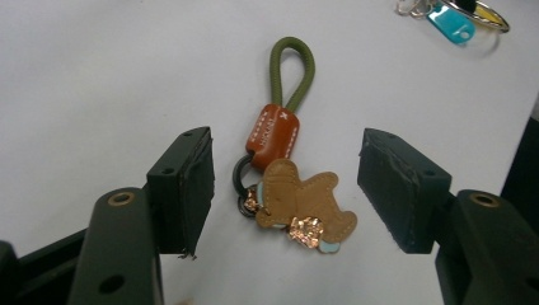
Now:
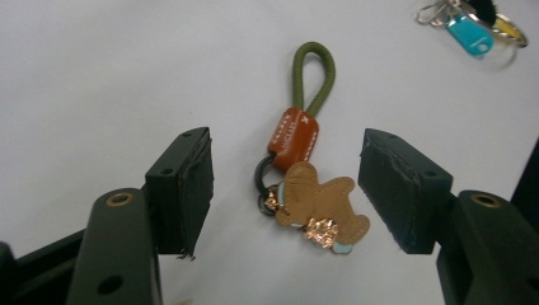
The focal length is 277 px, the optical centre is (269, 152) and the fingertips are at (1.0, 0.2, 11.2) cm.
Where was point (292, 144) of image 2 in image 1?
[271, 142]
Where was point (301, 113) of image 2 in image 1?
[280, 109]
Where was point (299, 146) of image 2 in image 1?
[279, 143]
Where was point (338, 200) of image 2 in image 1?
[322, 196]
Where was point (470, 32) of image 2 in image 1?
[452, 21]
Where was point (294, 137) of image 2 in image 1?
[273, 134]
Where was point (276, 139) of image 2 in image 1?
[254, 137]
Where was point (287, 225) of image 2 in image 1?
[269, 226]
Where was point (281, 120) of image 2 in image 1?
[259, 117]
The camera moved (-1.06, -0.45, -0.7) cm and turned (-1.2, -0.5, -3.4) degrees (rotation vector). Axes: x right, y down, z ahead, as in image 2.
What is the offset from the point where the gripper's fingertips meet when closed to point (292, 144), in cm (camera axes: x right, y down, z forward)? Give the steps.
Match in image 1: (271, 142)
Lens distortion: small
Corrected for the turn = (271, 142) rotated by (1.2, 0.5, 3.4) degrees = (274, 136)
Shift in x = 274 − 292 = -18 px
Pixels from centre = 274 − 269 = 5 px
Depth = (focal length × move right − pixels from centre × move ahead) ÷ shift = (277 × (-1.06) − 5 × (-0.7)) ÷ (-18) = (-293.62 − (-3.5)) ÷ (-18) = -290.12 ÷ (-18) = 16.1 cm
Right of the camera = (x − centre x) × depth ÷ focal length = (292 − 269) × 16.1 ÷ 277 = 1.3 cm
Down from the camera = (y − centre y) × depth ÷ focal length = (144 − 152) × 16.1 ÷ 277 = -0.5 cm
Offset = (right, down, depth) − fingertips = (1.3, -0.5, 16.1) − (1.0, 0.2, 11.2) = (0.3, -0.7, 4.9) cm
Between the fingers? no
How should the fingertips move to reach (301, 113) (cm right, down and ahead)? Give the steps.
Match in image 1: (280, 109)
Lens distortion: small
Corrected for the turn = (280, 109) rotated by (1.2, 0.5, 3.4) degrees = (285, 104)
Shift in x = 285 − 301 = -16 px
Pixels from centre = 285 − 269 = 16 px
Depth = (focal length × move right − pixels from centre × move ahead) ÷ shift = (277 × (-1.06) − 16 × (-0.7)) ÷ (-16) = (-293.62 − (-11.2)) ÷ (-16) = -282.42 ÷ (-16) = 17.7 cm
Right of the camera = (x − centre x) × depth ÷ focal length = (301 − 269) × 17.7 ÷ 277 = 2.0 cm
Down from the camera = (y − centre y) × depth ÷ focal length = (113 − 152) × 17.7 ÷ 277 = -2.5 cm
Offset = (right, down, depth) − fingertips = (2.0, -2.5, 17.7) − (1.0, 0.2, 11.2) = (1.0, -2.7, 6.5) cm
Between the fingers? no
